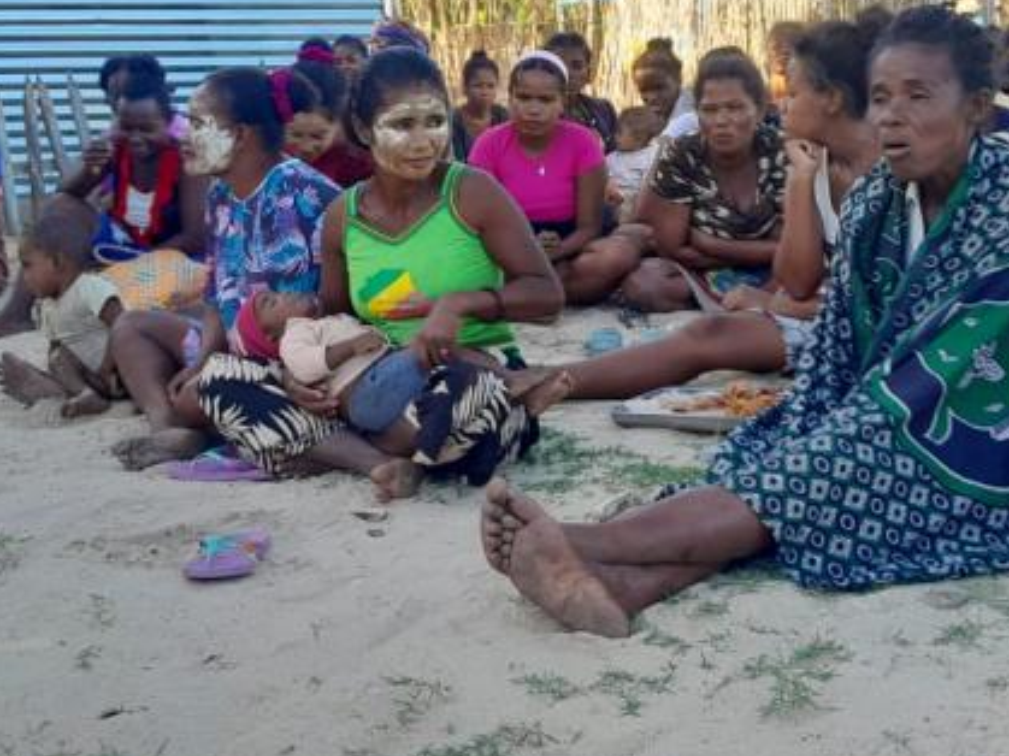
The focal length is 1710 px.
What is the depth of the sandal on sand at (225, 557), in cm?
390.2
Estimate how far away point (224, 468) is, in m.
4.879
